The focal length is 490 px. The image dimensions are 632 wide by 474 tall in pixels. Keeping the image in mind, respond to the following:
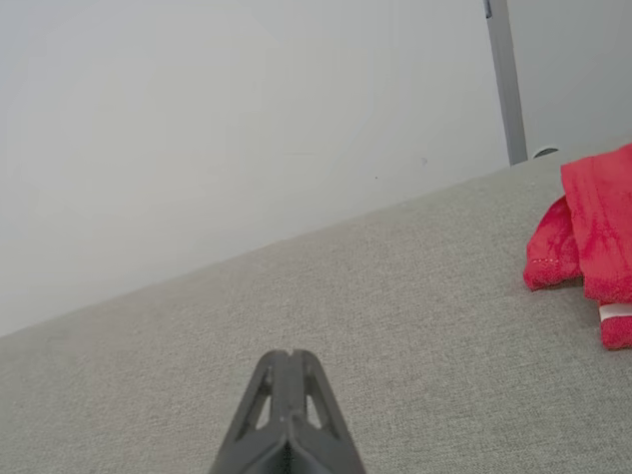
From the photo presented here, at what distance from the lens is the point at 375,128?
640 millimetres

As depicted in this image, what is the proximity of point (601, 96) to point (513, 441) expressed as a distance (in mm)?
585

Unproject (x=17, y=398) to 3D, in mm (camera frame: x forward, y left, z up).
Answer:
(370, 241, -130)

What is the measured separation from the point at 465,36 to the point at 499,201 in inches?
12.40

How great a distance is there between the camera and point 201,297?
0.40 m

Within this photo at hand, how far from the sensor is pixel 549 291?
0.27m

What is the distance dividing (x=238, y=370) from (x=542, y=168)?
277 mm

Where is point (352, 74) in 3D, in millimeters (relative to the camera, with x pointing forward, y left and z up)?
(612, -42, 193)

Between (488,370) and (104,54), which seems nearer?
(488,370)

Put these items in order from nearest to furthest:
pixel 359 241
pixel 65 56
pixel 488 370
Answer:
pixel 488 370, pixel 359 241, pixel 65 56

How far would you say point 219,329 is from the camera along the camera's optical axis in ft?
1.14

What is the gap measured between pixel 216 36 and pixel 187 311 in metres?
0.34

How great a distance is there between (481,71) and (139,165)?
43.0 cm

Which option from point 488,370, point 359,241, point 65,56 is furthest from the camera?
point 65,56

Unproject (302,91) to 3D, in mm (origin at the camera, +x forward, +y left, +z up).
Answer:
(608, 19, 174)

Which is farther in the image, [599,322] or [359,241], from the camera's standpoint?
[359,241]

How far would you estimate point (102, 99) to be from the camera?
22.34 inches

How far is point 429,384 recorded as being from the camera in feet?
0.80

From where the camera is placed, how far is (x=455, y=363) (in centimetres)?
24.7

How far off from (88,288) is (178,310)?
0.31 m

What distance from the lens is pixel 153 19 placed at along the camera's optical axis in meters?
0.55

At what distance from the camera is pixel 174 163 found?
0.61m
